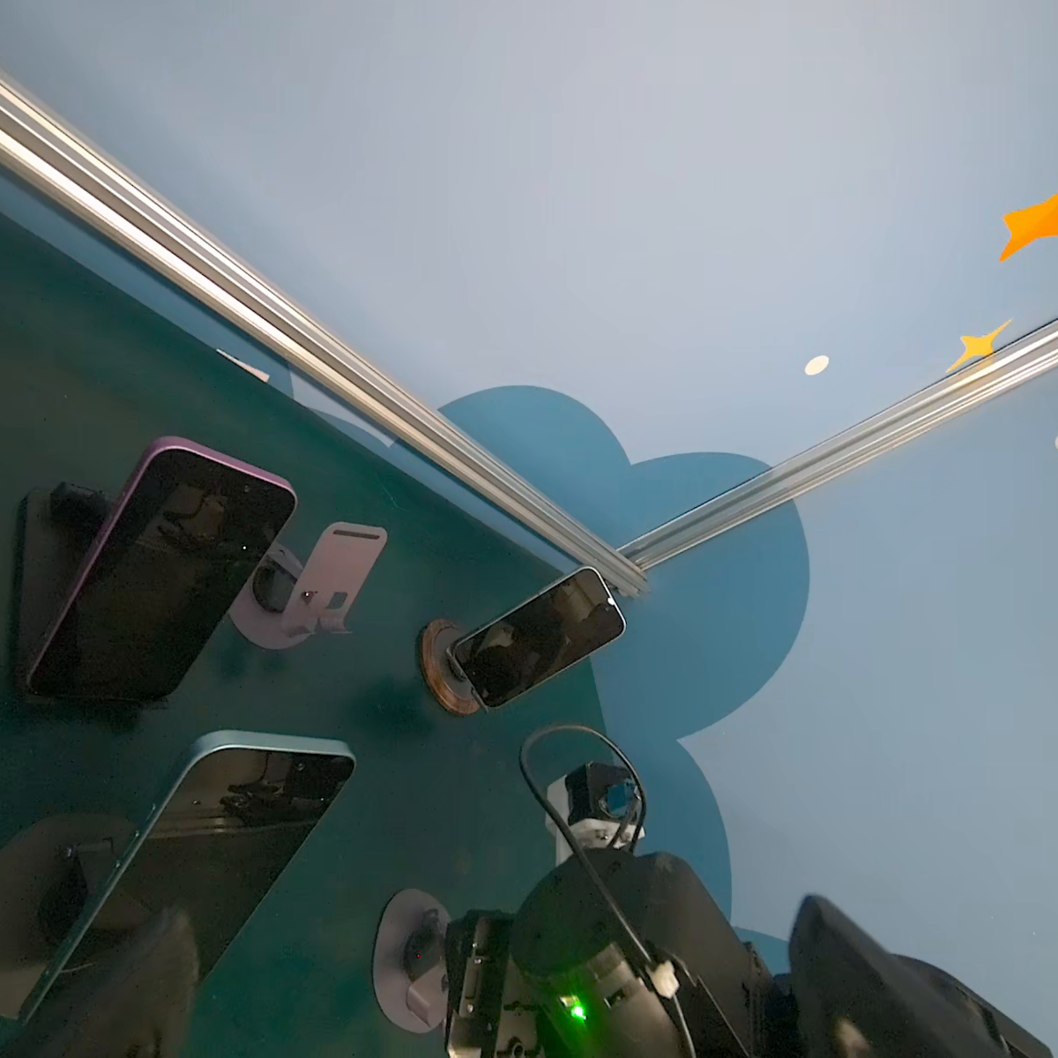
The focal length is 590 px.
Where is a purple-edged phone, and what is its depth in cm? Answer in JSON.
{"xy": [163, 567], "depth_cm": 27.3}
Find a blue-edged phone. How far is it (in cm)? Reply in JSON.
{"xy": [209, 871], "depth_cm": 22.7}
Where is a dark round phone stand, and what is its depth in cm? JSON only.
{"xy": [26, 915], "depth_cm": 26.6}
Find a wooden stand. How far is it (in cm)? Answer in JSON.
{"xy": [442, 669], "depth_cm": 54.3}
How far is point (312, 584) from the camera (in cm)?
39.0
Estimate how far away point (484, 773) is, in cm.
55.9
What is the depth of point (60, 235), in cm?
40.7
